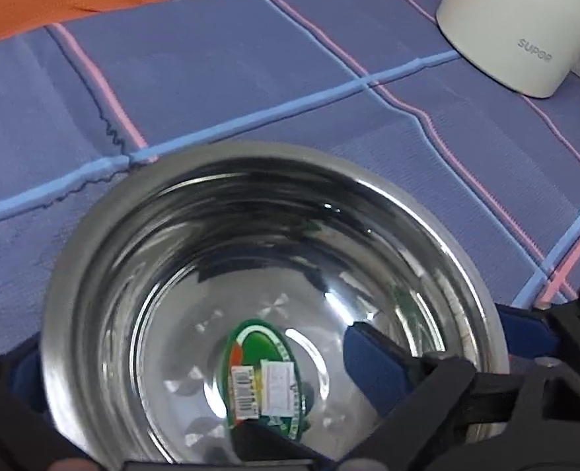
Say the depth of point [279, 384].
Around 157 mm
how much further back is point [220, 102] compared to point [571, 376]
Around 159 mm
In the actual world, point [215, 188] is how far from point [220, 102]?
Around 113 mm
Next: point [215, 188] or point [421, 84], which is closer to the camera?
Point [215, 188]
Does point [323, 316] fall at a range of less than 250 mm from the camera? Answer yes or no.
Yes
